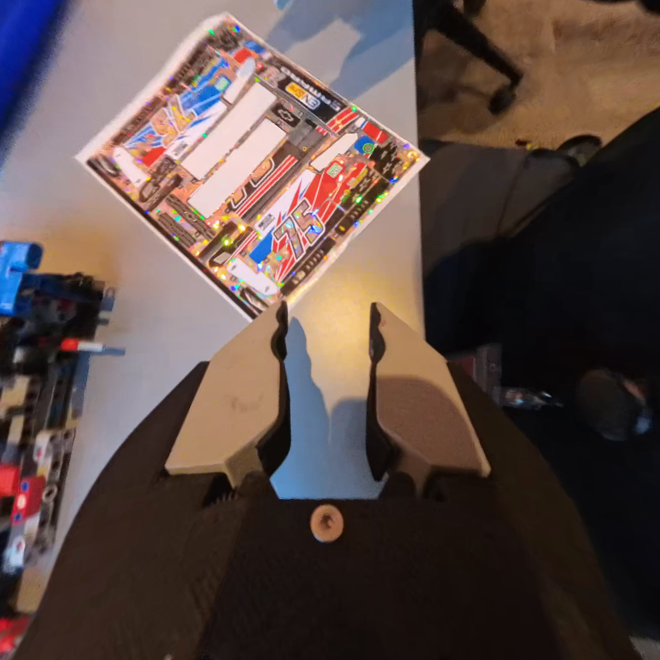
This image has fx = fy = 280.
The point at (128,413) lies at roughly 18 cm from the camera.
Checking the point at (514,215) against the point at (587,466), the one with less depth is the point at (587,466).
The camera is separated from the point at (23,317) by 15 cm.
For the point at (53,26) versus the point at (324,195), the deeper object is the point at (53,26).
The camera sees the point at (247,415) at a depth of 7 cm.
The real-world distance between the point at (247,415) and the point at (324,195) is approximately 16 cm.
